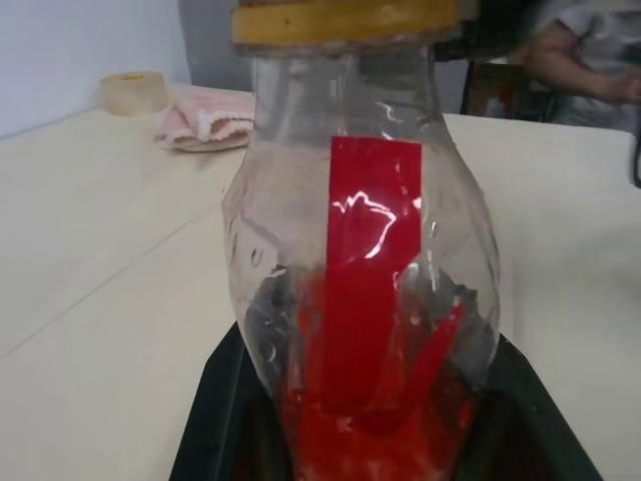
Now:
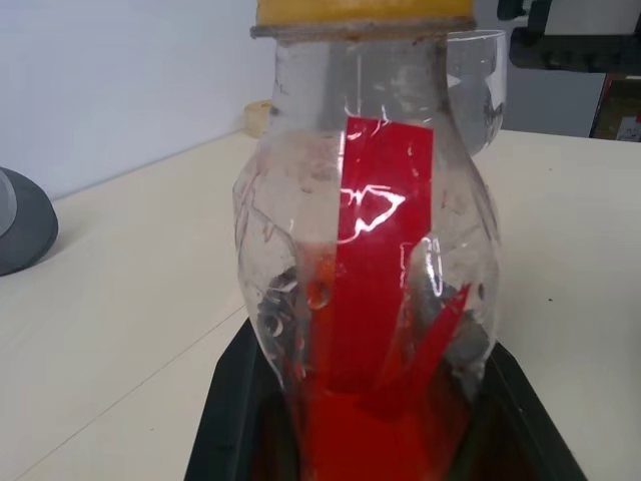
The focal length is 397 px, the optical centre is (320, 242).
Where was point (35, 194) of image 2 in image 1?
out of view
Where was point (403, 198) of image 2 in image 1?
moved
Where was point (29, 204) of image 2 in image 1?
out of view
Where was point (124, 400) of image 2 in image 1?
out of view
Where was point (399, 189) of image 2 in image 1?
moved
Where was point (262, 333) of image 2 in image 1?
on the gripper
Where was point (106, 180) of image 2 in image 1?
out of view
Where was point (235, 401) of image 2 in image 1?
on the gripper
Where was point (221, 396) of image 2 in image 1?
on the gripper
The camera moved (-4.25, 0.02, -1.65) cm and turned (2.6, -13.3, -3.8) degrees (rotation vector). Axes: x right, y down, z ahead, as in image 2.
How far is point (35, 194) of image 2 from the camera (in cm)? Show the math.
Same point in image 1: out of view, so can't triangulate
Depth by eye: about 37.3 cm
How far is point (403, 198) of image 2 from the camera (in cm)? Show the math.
Same point in image 1: it moved, so can't triangulate
Depth by eye: about 6.0 cm
